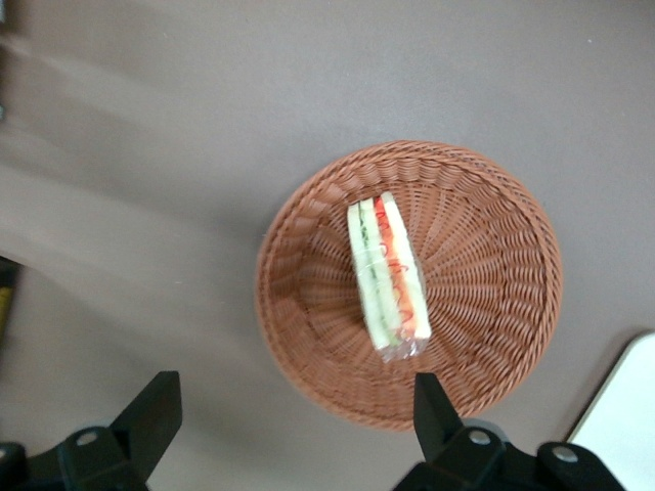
Locate the round reddish-brown wicker basket at pixel <512, 339> first; is the triangular white-bread sandwich on its left or right side in the image? Answer: Left
Does a forward move of 10 cm take the gripper's fingertips past the round reddish-brown wicker basket at pixel <512, 339>? Answer: No
Would the fingertips stop short of the triangular white-bread sandwich with the gripper advancing 10 cm? Answer: Yes
